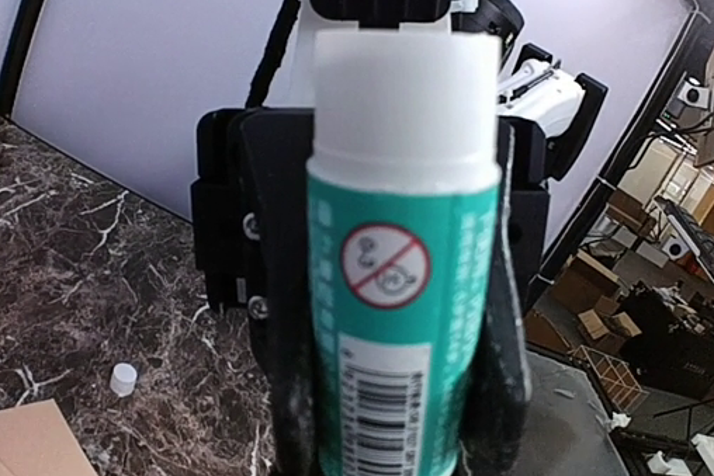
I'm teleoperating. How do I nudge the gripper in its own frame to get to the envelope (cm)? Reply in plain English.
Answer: Roughly 28.1 cm left, 22.2 cm down and 8.1 cm forward.
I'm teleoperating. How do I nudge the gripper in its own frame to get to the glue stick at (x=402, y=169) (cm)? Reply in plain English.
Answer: Roughly 0.0 cm right, 6.7 cm up and 1.8 cm back.
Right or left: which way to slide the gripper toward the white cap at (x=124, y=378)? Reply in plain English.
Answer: Easy: left.
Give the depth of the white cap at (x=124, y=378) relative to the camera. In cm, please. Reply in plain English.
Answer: I'd say 37.6 cm.
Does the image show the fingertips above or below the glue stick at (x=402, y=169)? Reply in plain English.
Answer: In the image, the fingertips are below the glue stick at (x=402, y=169).
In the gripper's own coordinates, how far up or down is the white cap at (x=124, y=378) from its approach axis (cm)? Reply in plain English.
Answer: In the tool frame, the vertical correction needed to align with the white cap at (x=124, y=378) is 24.1 cm down.
